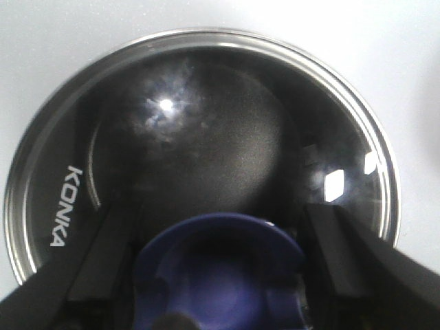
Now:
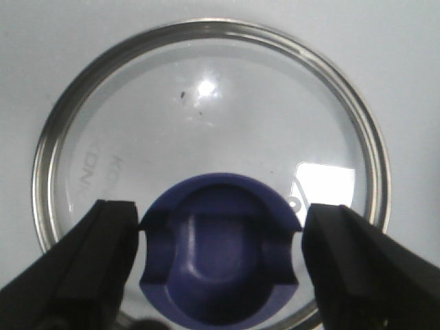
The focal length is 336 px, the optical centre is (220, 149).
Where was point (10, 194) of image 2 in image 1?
out of view
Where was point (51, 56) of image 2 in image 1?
out of view
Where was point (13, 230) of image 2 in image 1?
out of view
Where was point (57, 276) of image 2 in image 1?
on the gripper
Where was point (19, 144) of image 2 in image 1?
out of view
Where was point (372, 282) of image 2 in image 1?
on the gripper
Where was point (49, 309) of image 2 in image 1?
on the gripper
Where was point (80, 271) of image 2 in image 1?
on the gripper
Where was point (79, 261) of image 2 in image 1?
on the gripper
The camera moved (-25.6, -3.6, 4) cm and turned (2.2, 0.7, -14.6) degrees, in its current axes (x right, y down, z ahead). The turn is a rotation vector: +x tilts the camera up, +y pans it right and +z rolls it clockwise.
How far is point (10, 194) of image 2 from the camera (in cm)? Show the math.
Match in image 1: out of view, so can't triangulate
Depth ~ 17.8 cm
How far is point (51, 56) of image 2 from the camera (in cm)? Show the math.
Match in image 1: out of view, so can't triangulate
Depth ~ 16.4 cm
